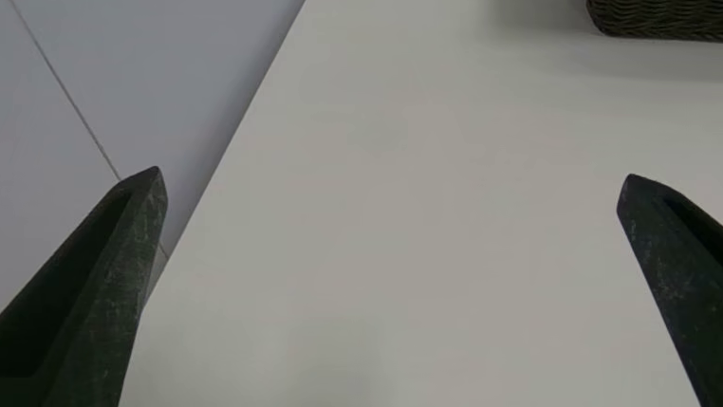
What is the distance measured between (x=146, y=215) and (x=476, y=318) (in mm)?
253

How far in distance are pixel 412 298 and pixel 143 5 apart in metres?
0.232

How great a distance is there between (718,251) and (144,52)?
13.38 inches

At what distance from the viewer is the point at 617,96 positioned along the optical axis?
434 millimetres

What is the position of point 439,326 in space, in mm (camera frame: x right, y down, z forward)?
(42, 67, 333)

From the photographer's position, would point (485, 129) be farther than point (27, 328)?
Yes

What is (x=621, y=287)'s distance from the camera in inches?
13.16

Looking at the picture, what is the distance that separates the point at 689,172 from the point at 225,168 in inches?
11.98

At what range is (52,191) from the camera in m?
0.305

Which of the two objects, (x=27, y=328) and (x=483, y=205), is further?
(x=483, y=205)

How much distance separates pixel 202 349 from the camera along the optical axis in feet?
1.118

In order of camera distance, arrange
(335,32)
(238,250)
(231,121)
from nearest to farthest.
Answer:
(238,250), (231,121), (335,32)

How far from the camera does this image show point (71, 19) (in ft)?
0.998

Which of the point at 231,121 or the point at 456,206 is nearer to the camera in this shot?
the point at 456,206

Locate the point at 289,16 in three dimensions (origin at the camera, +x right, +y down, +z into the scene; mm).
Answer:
(-67, -173, 567)

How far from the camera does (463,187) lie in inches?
15.57

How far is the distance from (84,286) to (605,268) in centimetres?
31.2

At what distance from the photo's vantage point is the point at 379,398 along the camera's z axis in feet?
1.018

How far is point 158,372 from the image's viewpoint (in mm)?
335

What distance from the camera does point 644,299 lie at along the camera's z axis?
328mm

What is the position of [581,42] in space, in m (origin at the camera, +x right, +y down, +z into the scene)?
(0.171, -0.125, 0.479)

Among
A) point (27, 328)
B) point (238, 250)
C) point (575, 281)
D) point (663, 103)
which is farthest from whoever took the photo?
point (663, 103)

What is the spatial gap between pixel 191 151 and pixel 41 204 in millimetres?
142
